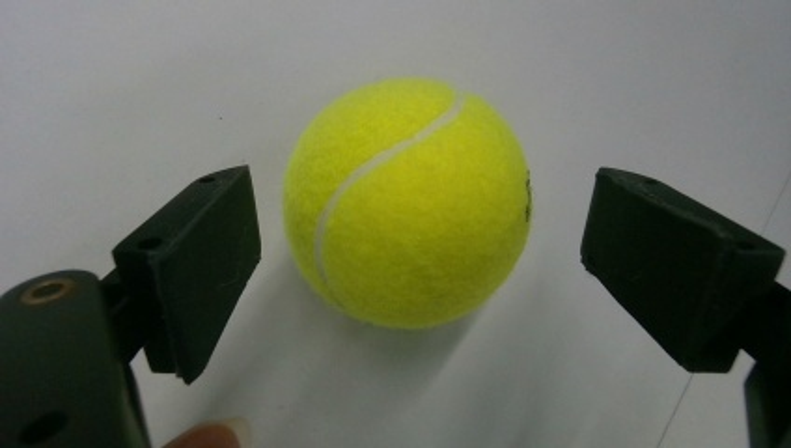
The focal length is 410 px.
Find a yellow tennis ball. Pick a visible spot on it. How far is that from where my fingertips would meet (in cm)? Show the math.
Where the fingertips would meet: at (413, 206), depth ≈ 10.8 cm
Yellow tennis ball: at (407, 202), depth ≈ 8.1 cm
Forward = object depth - fingertip depth = 8.1 - 10.8 = -2.7 cm
Right of the fingertips ≈ -0.2 cm
Down from the fingertips ≈ 0.0 cm
Total distance = sqrt(forward^2 + right^2 + down^2) = sqrt((-2.7)^2 + (-0.2)^2 + 0.0^2) = 2.7 cm
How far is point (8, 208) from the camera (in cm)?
12.4
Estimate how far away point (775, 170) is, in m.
0.186
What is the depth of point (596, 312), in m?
0.146
